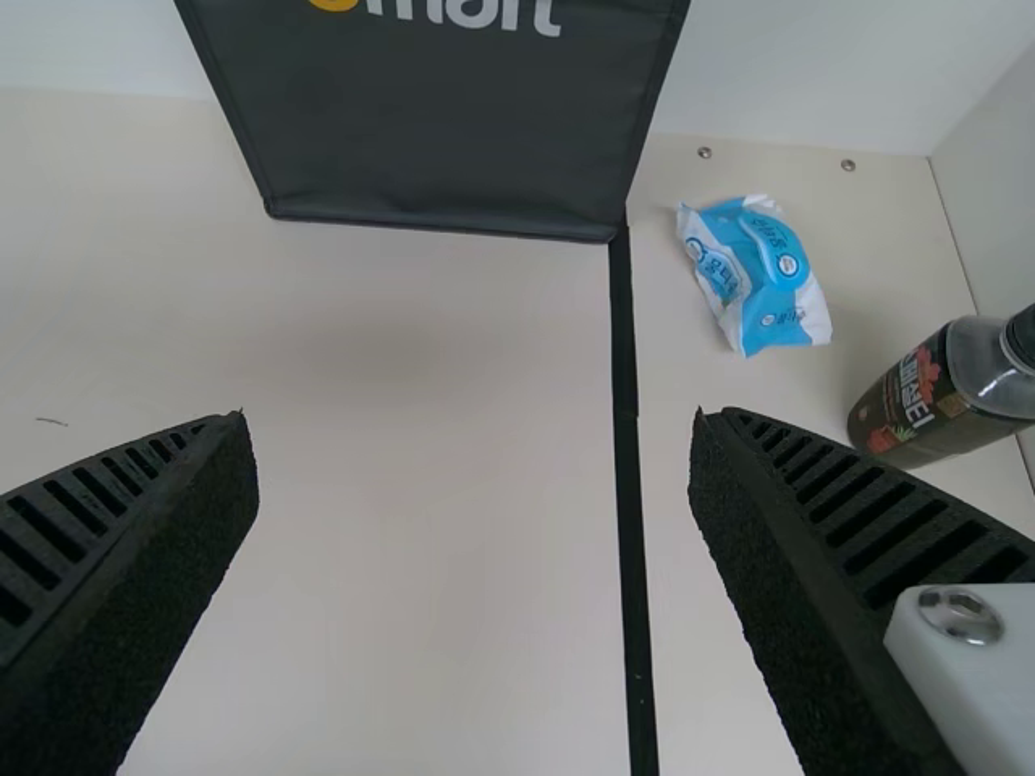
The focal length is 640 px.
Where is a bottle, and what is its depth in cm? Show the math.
Pixel: (930, 403)
Opposite edges: (931, 335), (965, 454)
Span in the image = √((965 − 931)² + (454 − 335)²) = 124 px
Actual span ≈ 8.1 cm
Distance from the camera = focal length × actual span ÷ span in the image = 640 × 8.1 ÷ 124 = 41.8 cm
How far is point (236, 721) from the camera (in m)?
0.37
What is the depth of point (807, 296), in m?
0.47
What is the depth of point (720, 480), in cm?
10.2
